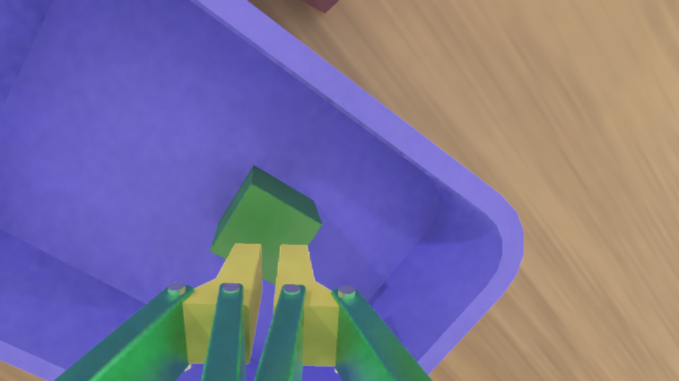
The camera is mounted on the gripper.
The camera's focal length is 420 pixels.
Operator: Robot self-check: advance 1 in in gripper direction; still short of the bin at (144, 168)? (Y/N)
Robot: Y
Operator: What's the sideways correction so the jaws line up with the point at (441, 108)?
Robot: 3 in right
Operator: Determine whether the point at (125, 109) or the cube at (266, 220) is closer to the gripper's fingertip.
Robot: the cube at (266, 220)
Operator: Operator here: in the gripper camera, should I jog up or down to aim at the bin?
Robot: up
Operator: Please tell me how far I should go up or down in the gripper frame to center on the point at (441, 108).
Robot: 2 in up
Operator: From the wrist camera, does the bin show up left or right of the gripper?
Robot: left
